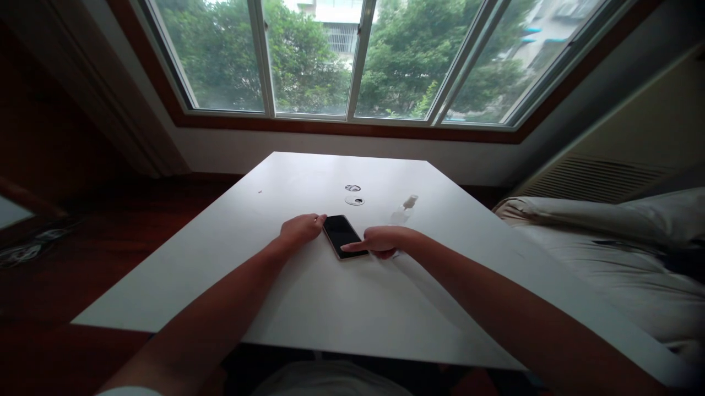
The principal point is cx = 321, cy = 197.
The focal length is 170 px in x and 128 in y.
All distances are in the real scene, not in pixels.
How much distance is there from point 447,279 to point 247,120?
2.236 meters

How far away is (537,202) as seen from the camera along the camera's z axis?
44.20 inches

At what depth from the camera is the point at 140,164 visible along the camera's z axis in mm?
2012

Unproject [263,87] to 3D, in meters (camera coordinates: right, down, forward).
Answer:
(-0.456, -1.140, 1.346)

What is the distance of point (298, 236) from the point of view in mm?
340

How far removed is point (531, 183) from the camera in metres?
1.897

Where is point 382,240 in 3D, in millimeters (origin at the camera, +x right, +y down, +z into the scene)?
(115, 110, 328)

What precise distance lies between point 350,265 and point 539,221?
1540 mm

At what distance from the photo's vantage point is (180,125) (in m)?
1.607

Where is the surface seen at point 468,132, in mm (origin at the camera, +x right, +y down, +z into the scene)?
(1636, -958, 1917)

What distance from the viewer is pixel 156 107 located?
4.823ft

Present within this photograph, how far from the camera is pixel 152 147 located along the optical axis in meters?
1.776

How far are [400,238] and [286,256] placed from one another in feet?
0.690

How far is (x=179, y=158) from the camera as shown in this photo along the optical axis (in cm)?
200.4

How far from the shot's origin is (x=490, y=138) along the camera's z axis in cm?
194.3

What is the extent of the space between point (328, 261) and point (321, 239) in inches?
2.64

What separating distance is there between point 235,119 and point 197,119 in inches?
13.19
